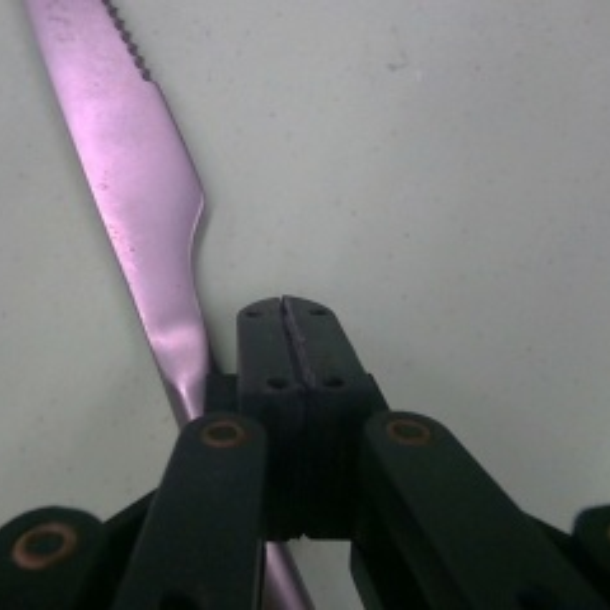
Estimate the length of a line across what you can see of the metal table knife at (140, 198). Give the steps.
True size ≈ 2.1 cm
Opposite edges: (102, 213), (194, 178)
Size in the image = √((194 − 102)² + (213 − 178)²) = 98 px
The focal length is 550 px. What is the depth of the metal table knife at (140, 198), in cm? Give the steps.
Distance from the camera = focal length × true size ÷ size in the image = 550 × 2.1 ÷ 98 = 11.8 cm
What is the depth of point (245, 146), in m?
0.119
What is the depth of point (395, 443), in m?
0.069
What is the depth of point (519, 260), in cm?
12.2
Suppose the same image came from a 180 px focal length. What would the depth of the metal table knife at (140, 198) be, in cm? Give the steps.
Distance from the camera = focal length × true size ÷ size in the image = 180 × 2.1 ÷ 98 = 3.9 cm
